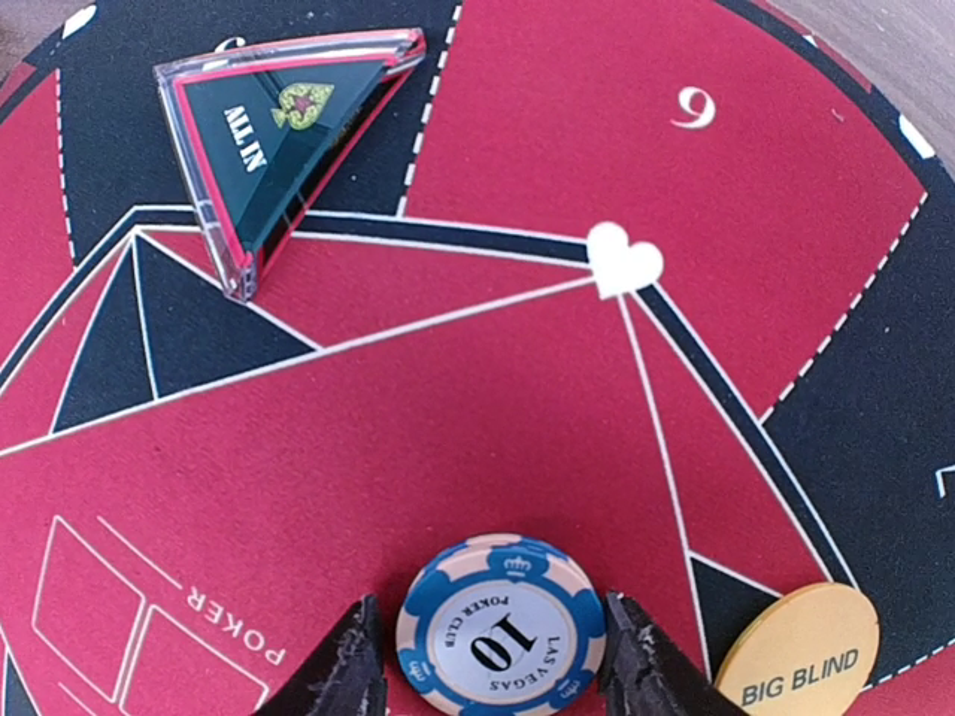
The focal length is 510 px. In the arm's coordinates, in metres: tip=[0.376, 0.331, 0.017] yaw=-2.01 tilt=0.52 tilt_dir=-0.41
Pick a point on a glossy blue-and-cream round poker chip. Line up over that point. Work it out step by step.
Glossy blue-and-cream round poker chip: at (502, 627)
Going straight down, the gripper lands at: (492, 624)
Error right in the image: about 0.002 m
Error up in the image: about 0.002 m
Image right, in the arm's axes = (cos(yaw), sin(yaw)) = (cos(-2.01), sin(-2.01)) = (-0.425, -0.905)
Image up, in the arm's axes = (-sin(yaw), cos(yaw)) = (0.905, -0.425)
Move = error right * image right + error up * image up = 0.002 * (-0.425, -0.905) + 0.002 * (0.905, -0.425) = (0.001, -0.003) m
New position = tip + move = (0.376, 0.331) + (0.001, -0.003) = (0.377, 0.328) m
Distance to move = sqrt(0.001^2 + (-0.003)^2) = 0.003 m
Lined up before the move (within 0.02 m)? 0.003 < 0.02, so yes
